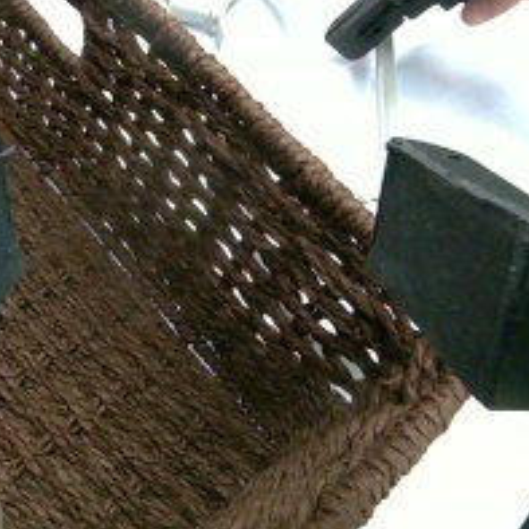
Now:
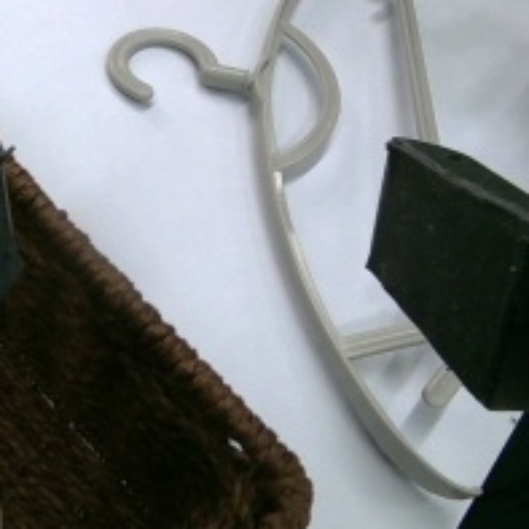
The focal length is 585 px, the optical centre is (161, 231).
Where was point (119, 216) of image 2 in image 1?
hidden
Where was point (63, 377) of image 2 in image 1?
[200, 289]
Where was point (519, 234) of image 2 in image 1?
on the gripper
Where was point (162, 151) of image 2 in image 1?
hidden
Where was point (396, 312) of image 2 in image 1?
hidden
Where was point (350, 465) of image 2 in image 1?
hidden
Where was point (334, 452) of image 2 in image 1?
hidden
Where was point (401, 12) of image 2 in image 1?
hidden
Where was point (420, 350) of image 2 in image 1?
hidden
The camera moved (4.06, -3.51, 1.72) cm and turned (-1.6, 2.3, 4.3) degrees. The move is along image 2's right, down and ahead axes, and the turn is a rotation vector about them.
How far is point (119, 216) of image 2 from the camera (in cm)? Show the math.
In image 1: hidden, so can't triangulate
Estimated depth ~ 28.2 cm
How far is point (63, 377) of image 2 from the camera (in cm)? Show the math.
In image 1: (200, 289)
Lens distortion: small
With the camera's turn undone = (200, 289) rotated by (1.6, -2.3, -4.3) degrees = (180, 270)
Parallax in x = 180 - 63 = 117 px
Pixels from centre = 180 - 161 = 19 px
Depth = (focal length * move right - pixels from centre * move ahead) / parallax = (585 * 4.06 - 19 * 1.72) / 117 = (2375.1 - 32.68) / 117 = 2342.42 / 117 = 20.0 cm
